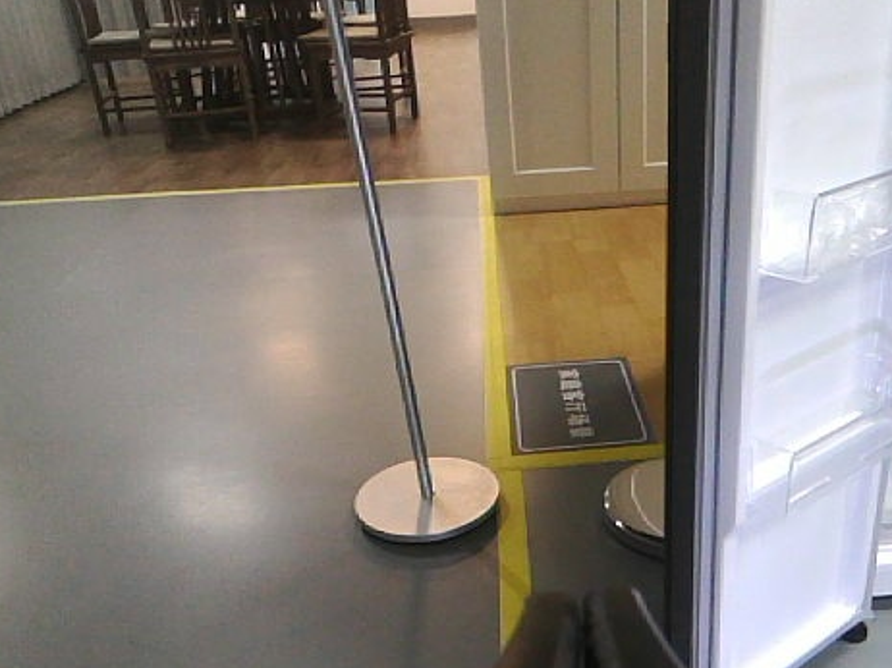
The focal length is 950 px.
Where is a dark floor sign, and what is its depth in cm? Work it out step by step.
Location: (572, 406)
Edges: (512, 409), (639, 399)
Span in pixels = √((639 − 512)² + (409 − 399)²) = 127 px
Physical span ≈ 29.0 cm
Distance from the camera = focal length × physical span ÷ span in pixels = 950 × 29.0 ÷ 127 = 216.9 cm
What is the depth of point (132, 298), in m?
2.953
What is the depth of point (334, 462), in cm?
198.1
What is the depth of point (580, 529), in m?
1.720
